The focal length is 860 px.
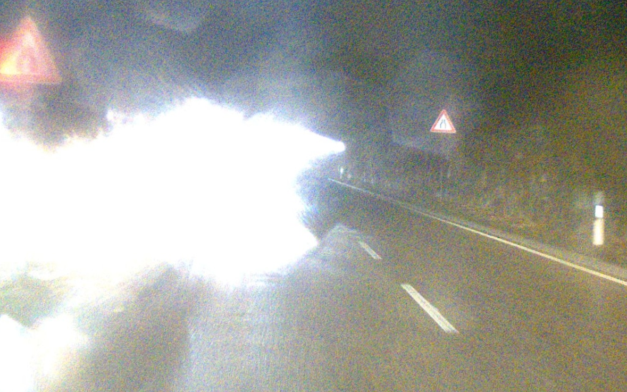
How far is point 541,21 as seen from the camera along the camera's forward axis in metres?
29.6

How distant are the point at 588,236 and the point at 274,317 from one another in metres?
8.67

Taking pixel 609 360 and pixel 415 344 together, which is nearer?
pixel 609 360

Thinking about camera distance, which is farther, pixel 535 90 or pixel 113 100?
pixel 535 90

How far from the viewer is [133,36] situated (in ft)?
34.0

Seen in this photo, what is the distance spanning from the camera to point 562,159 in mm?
18503

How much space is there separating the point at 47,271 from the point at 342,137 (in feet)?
187

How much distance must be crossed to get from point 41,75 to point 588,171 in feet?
36.3

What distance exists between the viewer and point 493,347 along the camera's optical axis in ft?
24.7

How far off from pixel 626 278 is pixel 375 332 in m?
5.37

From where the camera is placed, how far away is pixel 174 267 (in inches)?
484

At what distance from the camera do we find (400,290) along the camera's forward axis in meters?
10.5

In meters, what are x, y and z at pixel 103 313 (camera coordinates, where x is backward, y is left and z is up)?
(-8.75, 2.11, -1.12)

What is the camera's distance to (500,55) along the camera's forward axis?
33360mm

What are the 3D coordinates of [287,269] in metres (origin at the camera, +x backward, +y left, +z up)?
(-12.50, 0.37, -1.01)

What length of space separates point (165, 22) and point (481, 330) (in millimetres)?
5196

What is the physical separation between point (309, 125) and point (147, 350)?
6013cm

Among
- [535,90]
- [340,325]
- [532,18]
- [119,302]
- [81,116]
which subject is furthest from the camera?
[535,90]

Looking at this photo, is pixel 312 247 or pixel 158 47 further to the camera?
pixel 312 247

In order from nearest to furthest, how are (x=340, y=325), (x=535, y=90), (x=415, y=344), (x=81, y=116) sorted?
(x=415, y=344), (x=340, y=325), (x=81, y=116), (x=535, y=90)

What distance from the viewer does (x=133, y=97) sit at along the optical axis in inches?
411

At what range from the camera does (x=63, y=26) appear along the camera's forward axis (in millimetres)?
10092

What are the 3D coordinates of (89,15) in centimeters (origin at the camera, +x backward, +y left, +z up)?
(-1019, 267, 205)
